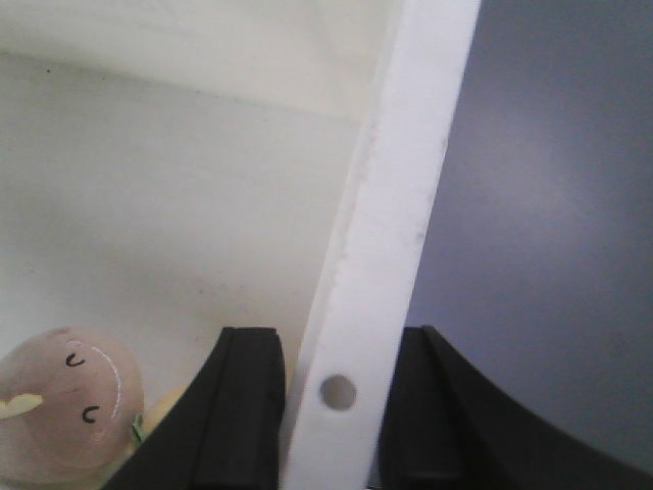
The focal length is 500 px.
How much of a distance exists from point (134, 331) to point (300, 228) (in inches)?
4.82

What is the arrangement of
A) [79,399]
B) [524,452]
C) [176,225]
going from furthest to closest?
[176,225] > [79,399] > [524,452]

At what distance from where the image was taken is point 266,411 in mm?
84

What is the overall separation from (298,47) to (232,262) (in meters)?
0.14

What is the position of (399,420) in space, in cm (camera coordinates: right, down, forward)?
(1.2, 3.1, 8.2)

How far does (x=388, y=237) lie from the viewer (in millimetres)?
89

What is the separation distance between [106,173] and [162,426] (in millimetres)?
307

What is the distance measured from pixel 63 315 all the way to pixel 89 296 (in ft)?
0.07

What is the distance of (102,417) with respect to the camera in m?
0.25

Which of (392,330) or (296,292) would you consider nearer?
(392,330)

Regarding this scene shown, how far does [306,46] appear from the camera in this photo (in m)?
0.24

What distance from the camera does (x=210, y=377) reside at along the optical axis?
0.302 feet

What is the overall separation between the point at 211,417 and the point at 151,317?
25.7cm

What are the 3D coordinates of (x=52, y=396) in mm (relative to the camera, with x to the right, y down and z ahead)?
(-127, 78, 236)

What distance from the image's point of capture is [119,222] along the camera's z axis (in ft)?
1.12

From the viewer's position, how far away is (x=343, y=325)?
8.4 cm

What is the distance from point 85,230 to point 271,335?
0.915 ft

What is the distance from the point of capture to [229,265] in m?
0.33

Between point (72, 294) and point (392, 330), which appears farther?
point (72, 294)

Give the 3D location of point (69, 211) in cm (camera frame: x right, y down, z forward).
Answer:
(-17.4, -1.1, 34.6)

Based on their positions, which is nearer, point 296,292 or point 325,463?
point 325,463

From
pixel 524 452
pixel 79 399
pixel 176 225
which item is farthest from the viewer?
pixel 176 225

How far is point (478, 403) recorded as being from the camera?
0.265 ft
